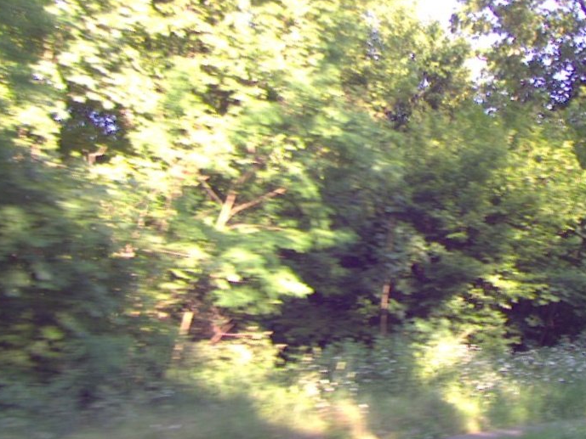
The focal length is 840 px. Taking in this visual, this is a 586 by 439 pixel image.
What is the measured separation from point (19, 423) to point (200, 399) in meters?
2.20

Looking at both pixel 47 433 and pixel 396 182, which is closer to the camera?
pixel 47 433

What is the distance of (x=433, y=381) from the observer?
1326 cm

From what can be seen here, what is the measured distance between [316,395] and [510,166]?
18.9ft

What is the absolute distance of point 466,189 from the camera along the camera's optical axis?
1488cm

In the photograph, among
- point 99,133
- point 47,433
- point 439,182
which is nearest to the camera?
point 47,433

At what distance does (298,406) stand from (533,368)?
6418mm

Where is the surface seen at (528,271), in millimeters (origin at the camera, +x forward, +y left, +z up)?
(15491, -4355, -924)

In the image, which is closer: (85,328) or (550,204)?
(85,328)

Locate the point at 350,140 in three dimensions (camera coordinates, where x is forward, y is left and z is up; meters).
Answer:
(12.04, -0.82, 1.05)

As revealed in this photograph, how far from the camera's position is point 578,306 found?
1653 centimetres

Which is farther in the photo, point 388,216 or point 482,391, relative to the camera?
point 388,216

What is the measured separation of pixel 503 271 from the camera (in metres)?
15.5

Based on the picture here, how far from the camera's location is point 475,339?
16.0 metres

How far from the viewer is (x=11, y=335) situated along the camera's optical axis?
1072 centimetres

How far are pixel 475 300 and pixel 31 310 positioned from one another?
27.6ft

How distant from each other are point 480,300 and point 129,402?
7.67 metres

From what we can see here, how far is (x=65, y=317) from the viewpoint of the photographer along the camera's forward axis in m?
9.94

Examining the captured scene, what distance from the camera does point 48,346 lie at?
10962 mm

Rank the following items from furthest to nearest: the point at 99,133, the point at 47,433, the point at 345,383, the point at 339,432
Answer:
the point at 99,133 > the point at 345,383 > the point at 339,432 > the point at 47,433

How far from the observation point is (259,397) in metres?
11.8

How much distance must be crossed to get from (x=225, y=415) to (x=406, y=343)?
5.15 metres

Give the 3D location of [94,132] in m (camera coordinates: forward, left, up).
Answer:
(19.23, 4.41, 1.85)
